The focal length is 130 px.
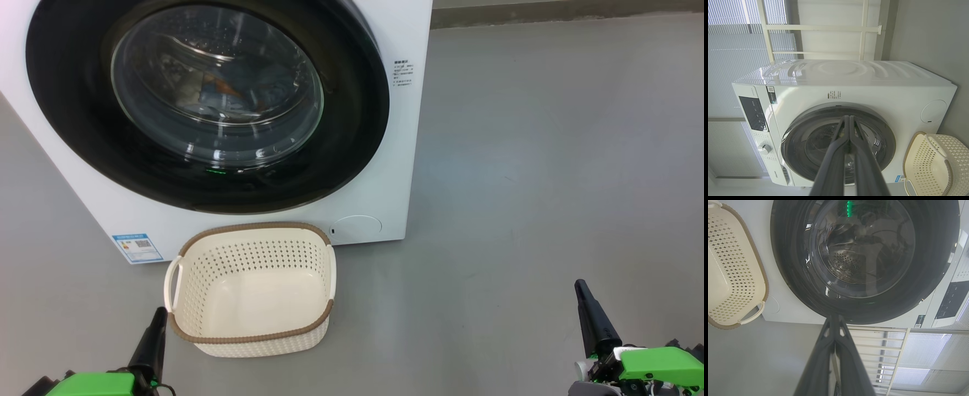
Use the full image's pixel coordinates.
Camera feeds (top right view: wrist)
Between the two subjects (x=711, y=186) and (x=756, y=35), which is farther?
(x=711, y=186)

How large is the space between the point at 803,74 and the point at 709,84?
1.47 metres

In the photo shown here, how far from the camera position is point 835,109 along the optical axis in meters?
0.42

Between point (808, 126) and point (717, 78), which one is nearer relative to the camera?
point (808, 126)

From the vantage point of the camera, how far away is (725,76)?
1.33 metres

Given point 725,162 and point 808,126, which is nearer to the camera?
point 808,126

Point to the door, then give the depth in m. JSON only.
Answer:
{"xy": [886, 141], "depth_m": 0.482}

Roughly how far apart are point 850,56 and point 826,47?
0.22 metres

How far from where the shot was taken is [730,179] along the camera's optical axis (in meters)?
2.10

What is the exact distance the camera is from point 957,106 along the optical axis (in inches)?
17.69

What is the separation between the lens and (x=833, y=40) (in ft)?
3.64

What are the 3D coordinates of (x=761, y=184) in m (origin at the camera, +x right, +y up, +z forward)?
(-1.175, -1.309, 2.028)

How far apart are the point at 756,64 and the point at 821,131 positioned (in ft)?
3.67

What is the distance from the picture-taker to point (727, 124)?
159.7 centimetres

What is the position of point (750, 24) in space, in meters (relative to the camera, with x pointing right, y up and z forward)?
(-0.739, 0.617, 1.122)

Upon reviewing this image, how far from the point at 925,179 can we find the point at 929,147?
0.15 m

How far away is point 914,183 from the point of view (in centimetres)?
53.4

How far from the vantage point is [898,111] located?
1.541 feet
